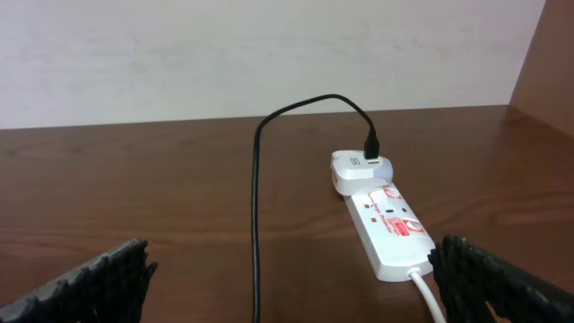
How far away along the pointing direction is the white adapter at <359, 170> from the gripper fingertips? 23.2 centimeters
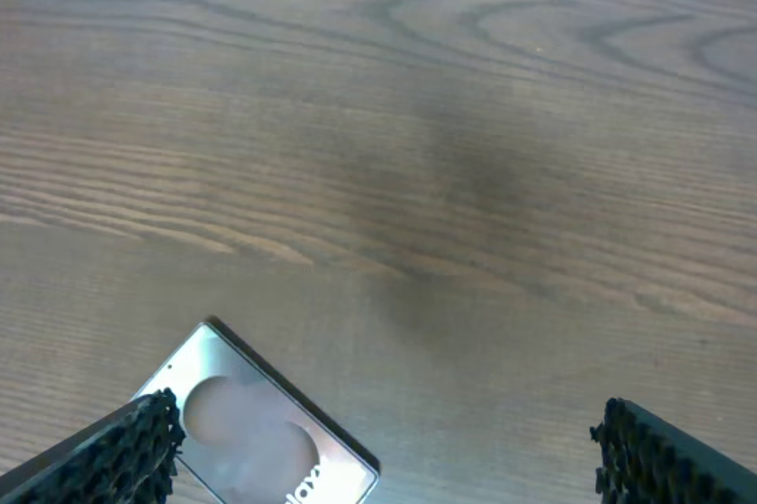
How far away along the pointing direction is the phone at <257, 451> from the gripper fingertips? 15.2 centimeters
